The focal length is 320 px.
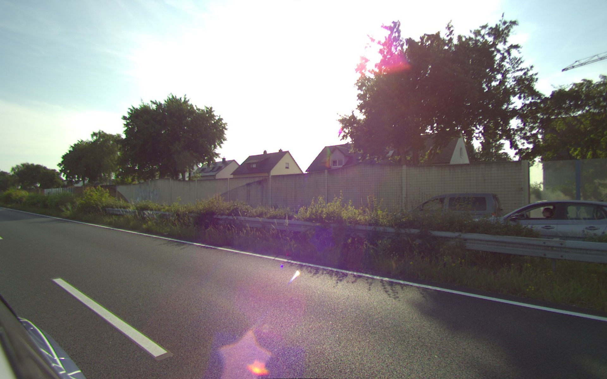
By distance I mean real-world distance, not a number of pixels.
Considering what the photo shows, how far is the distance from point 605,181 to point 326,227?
48.7ft

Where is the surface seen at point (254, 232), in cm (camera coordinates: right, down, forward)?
(-132, 130, 949)

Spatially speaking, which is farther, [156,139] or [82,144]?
[82,144]

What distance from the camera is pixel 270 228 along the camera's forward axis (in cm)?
947

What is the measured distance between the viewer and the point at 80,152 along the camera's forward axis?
70601 millimetres

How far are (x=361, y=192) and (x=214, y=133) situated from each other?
3116cm

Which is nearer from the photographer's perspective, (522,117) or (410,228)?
(410,228)

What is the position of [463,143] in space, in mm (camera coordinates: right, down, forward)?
(12297, -3287, 23502)

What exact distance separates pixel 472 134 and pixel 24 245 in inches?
924

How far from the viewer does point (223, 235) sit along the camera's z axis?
33.5ft

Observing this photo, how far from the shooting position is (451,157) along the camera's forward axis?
37.9m

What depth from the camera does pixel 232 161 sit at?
72576 mm

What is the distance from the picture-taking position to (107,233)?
41.1ft

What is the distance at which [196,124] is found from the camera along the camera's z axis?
45751 mm

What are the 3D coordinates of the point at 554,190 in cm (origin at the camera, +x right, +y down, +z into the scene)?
(1264, 12, 1558)

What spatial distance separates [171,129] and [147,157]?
6914mm

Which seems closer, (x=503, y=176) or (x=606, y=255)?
(x=606, y=255)

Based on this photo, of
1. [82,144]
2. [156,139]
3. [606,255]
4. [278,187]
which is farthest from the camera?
[82,144]

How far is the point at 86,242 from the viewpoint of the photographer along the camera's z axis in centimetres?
1013

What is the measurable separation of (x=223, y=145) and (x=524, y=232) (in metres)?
48.1

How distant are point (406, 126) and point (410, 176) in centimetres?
355

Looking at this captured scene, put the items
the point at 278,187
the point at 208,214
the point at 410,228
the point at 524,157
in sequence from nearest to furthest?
the point at 410,228, the point at 208,214, the point at 524,157, the point at 278,187

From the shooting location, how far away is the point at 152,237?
36.4 feet
